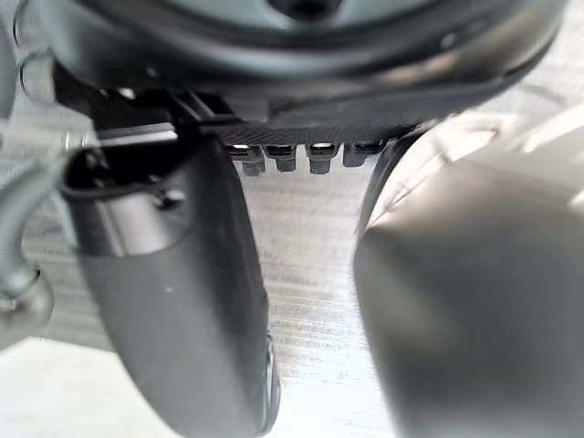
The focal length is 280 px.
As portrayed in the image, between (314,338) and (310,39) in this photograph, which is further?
(314,338)

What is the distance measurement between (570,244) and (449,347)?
69 mm

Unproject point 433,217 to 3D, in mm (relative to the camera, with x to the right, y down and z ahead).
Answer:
(55, -3, 112)

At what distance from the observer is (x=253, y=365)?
0.215 ft

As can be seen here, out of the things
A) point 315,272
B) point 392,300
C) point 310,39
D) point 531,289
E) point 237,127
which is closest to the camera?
point 310,39

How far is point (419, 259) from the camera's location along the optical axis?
10.0 cm

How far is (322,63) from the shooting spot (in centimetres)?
4.1

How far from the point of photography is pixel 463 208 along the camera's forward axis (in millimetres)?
121

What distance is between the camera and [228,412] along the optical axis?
0.222ft

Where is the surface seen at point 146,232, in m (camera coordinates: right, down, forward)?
(-0.022, 0.001, 0.040)

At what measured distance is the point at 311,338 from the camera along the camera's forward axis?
63.7cm

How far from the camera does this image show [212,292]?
0.163 feet

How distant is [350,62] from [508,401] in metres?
0.145

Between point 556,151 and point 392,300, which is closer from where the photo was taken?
point 392,300

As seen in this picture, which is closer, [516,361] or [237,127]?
[237,127]

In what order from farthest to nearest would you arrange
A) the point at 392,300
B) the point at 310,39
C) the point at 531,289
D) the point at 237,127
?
1. the point at 531,289
2. the point at 392,300
3. the point at 237,127
4. the point at 310,39

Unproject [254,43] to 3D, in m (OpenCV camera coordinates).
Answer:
(-0.006, -0.025, 0.038)

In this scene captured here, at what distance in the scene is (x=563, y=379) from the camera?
0.106 m

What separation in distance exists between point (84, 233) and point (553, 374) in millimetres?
164

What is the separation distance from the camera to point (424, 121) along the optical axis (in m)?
0.062

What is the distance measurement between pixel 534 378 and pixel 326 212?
0.460 meters

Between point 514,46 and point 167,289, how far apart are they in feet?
0.218
